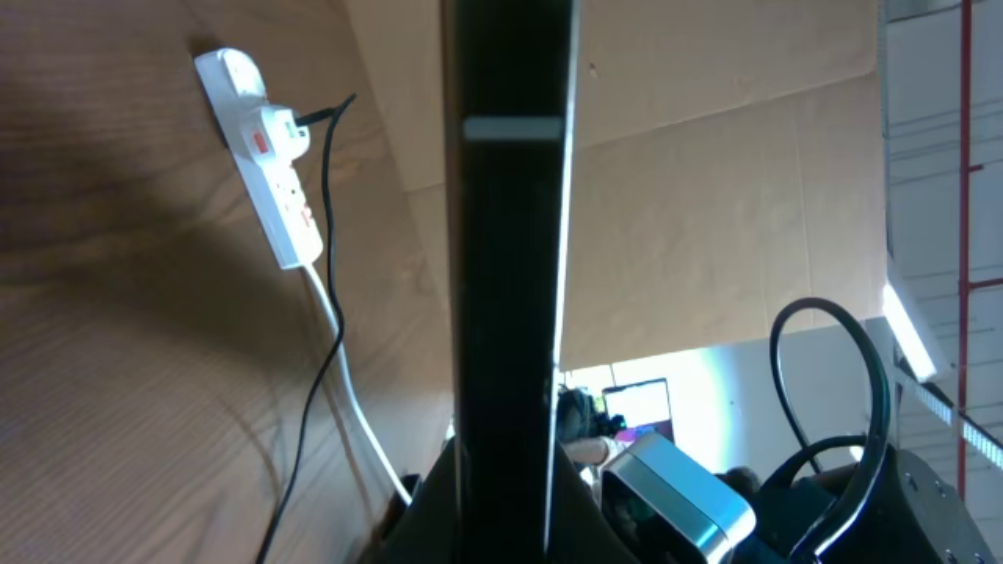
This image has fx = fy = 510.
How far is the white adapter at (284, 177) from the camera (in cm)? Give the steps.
Actual size ~ 20.8 cm
Edges: (231, 49), (318, 258)
Apparent size = sqrt((318 - 231)**2 + (258 - 49)**2) = 226 px
Depth = focal length * actual size / apparent size = 510 * 20.8 / 226 = 46.9 cm
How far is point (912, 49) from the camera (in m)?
2.52
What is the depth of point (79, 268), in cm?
30.6
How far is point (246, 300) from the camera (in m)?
0.45
